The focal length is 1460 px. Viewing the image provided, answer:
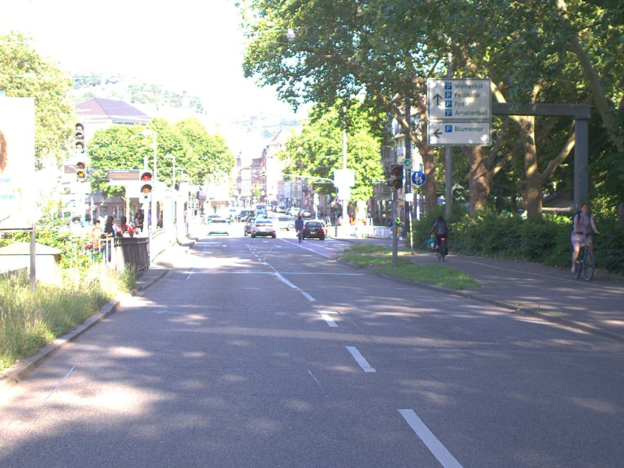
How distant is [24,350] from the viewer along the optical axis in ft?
48.1

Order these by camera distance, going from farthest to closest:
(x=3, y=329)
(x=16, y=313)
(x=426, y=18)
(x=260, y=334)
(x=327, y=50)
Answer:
(x=327, y=50)
(x=426, y=18)
(x=260, y=334)
(x=16, y=313)
(x=3, y=329)

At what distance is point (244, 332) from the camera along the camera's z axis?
19.3 m

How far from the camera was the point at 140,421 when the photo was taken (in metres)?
11.0

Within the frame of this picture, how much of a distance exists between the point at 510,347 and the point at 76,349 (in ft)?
17.6

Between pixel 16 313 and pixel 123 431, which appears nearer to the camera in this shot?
pixel 123 431

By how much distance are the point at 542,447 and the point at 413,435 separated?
97 cm

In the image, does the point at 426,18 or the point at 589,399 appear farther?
the point at 426,18

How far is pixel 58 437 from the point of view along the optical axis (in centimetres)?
1031

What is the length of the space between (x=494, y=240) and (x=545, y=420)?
44187mm

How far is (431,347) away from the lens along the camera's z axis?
58.6ft

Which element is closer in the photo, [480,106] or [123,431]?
[123,431]

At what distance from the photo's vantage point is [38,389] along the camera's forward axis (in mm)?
13169

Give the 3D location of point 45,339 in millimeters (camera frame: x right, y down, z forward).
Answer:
(-2935, 1150, 16035)

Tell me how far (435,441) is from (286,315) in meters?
12.6

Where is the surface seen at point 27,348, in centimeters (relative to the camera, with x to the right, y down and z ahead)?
(-289, 116, 1475)

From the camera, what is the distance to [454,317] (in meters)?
22.7

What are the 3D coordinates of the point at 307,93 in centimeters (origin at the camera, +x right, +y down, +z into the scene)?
(-21, -610, 6372)

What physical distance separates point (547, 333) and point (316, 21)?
34.7 metres

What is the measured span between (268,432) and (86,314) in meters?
9.63

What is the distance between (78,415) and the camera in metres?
11.4

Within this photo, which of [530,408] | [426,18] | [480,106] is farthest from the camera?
[480,106]

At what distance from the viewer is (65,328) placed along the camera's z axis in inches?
694
